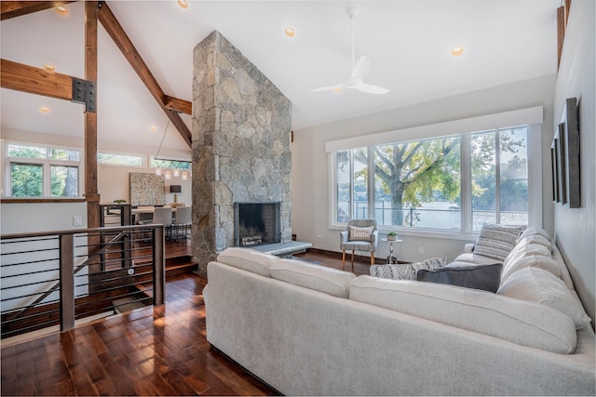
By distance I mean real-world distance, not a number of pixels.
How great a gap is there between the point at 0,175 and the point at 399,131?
26.6 ft

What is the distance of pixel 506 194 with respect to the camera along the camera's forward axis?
4.00 m

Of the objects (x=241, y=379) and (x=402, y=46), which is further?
(x=402, y=46)

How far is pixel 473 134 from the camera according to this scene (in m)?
4.28

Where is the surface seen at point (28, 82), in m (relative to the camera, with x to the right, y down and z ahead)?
(-3.52, -1.52, 3.67)

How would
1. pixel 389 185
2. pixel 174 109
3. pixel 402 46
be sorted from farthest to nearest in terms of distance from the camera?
pixel 174 109, pixel 389 185, pixel 402 46

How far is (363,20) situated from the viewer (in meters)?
3.55

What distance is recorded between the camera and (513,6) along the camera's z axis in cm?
298

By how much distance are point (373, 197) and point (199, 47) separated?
13.3 ft

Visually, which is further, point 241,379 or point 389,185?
point 389,185

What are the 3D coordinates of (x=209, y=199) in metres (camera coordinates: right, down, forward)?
(-1.38, 0.01, 4.41)

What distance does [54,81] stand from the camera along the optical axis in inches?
150

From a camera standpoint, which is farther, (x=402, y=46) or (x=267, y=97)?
(x=267, y=97)

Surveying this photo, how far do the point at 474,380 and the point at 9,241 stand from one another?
135 inches

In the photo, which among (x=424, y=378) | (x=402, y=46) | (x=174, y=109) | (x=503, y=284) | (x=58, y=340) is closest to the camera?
(x=424, y=378)

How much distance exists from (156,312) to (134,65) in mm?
4780

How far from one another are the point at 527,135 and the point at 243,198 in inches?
168

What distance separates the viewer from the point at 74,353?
2.15 m

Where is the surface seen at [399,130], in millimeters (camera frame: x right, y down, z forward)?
(1765, -1177, 4863)

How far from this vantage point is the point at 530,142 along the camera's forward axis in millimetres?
3785

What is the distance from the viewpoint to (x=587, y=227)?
128 cm

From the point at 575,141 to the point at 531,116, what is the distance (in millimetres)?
2933

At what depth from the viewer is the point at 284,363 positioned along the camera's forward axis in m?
1.56
